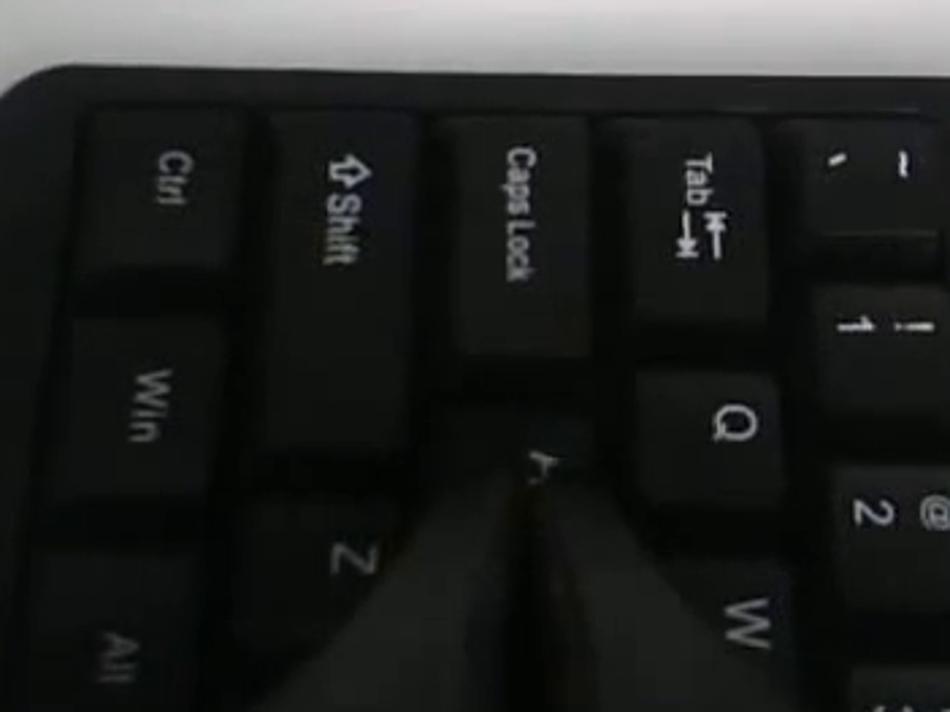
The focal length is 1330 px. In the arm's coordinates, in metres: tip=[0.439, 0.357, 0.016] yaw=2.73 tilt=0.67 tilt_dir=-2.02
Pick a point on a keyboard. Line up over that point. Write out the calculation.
Keyboard: at (880, 342)
Where the gripper would land: (504, 643)
Gap right in the picture ≈ 0.037 m
Gap up in the picture ≈ 0.030 m
Picture right, in the arm's axes = (cos(yaw), sin(yaw)) = (cos(2.73), sin(2.73)) = (-0.916, 0.400)
Picture up, in the arm's axes = (-sin(yaw), cos(yaw)) = (-0.400, -0.916)
Move = gap right × picture right + gap up × picture up = 0.037 × (-0.916, 0.400) + 0.030 × (-0.400, -0.916) = (-0.046, -0.013) m
Goal = tip + move = (0.439, 0.357) + (-0.046, -0.013) = (0.393, 0.344) m
Distance to move = √((-0.046)² + (-0.013)²) = 0.048 m
Lined up to begin with (within 0.02 m)? 0.048 ≥ 0.02, so no
